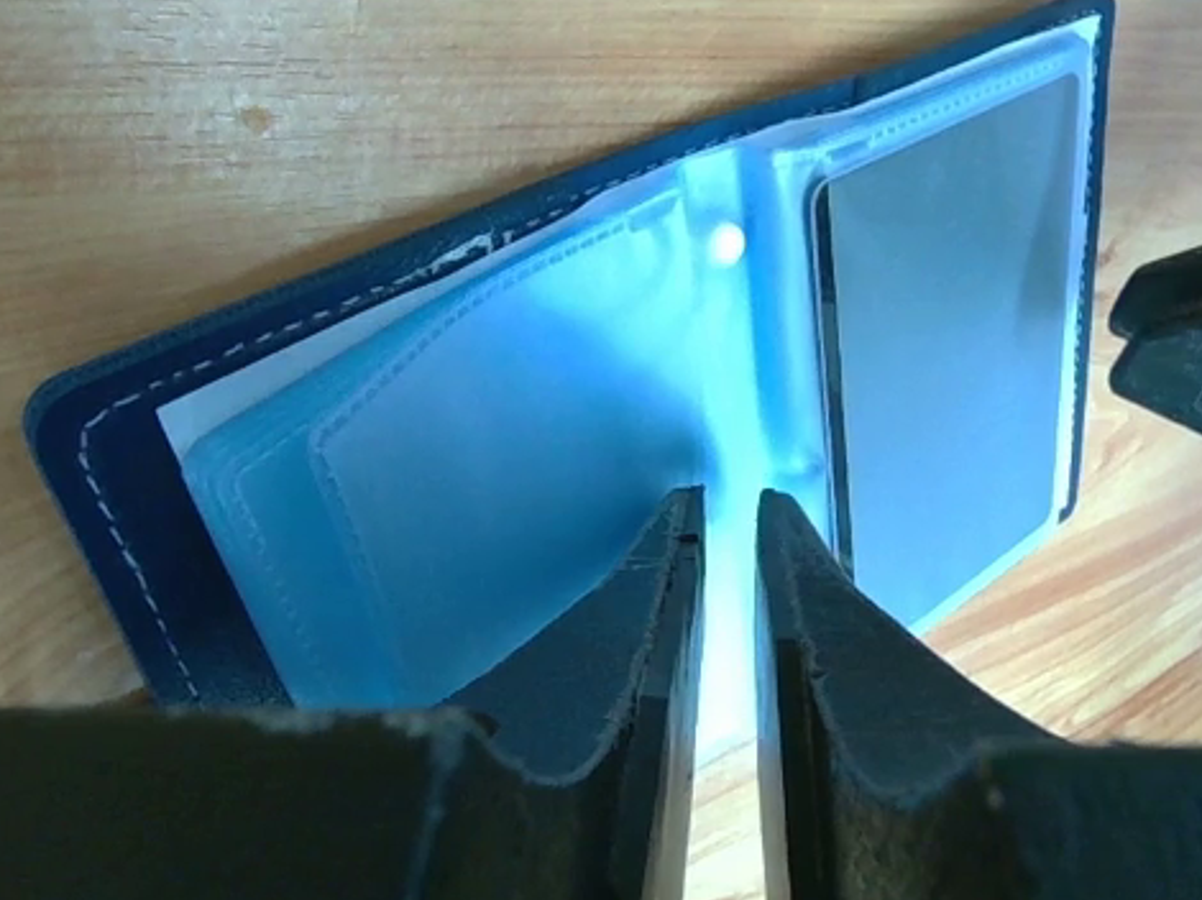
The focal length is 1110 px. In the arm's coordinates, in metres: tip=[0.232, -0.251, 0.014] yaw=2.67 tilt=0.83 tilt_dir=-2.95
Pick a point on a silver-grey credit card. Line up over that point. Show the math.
Silver-grey credit card: pixel (947, 333)
Spot straight below the gripper: (677, 481)
Error right in the image ≈ 0.044 m
Error up in the image ≈ 0.016 m
Image right, in the arm's axes = (cos(yaw), sin(yaw)) = (cos(2.67), sin(2.67)) = (-0.891, 0.454)
Image up, in the arm's axes = (-sin(yaw), cos(yaw)) = (-0.454, -0.891)
Move = error right × image right + error up × image up = 0.044 × (-0.891, 0.454) + 0.016 × (-0.454, -0.891) = (-0.046, 0.006) m
Target = tip + move = (0.232, -0.251) + (-0.046, 0.006) = (0.186, -0.245) m
Distance to move = √((-0.046)² + 0.006²) = 0.046 m
Already lined up (within 0.02 m)? 0.046 ≥ 0.02, so no
